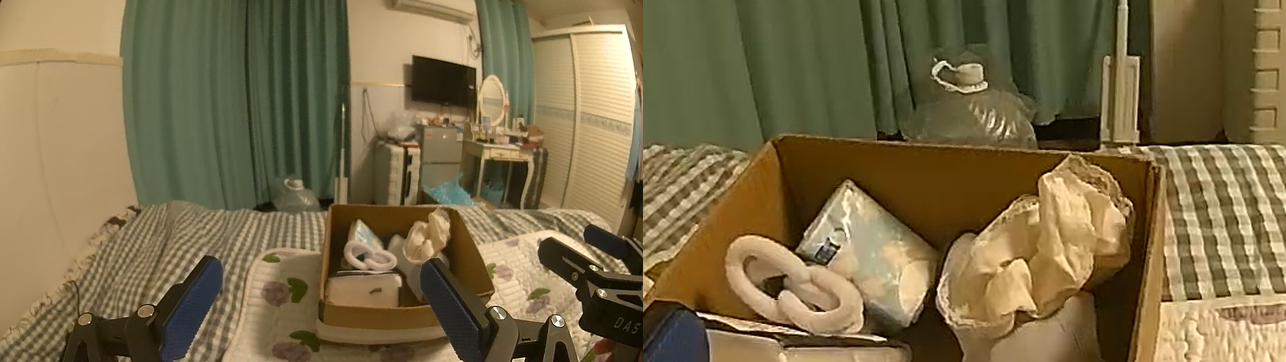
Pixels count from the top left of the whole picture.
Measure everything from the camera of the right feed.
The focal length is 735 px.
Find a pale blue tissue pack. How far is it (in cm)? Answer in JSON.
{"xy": [869, 252], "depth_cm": 38.1}
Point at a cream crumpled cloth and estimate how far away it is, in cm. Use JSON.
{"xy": [1053, 240], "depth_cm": 32.9}
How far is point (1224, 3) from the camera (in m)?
2.055
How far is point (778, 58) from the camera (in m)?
1.707
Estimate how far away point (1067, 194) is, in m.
0.343
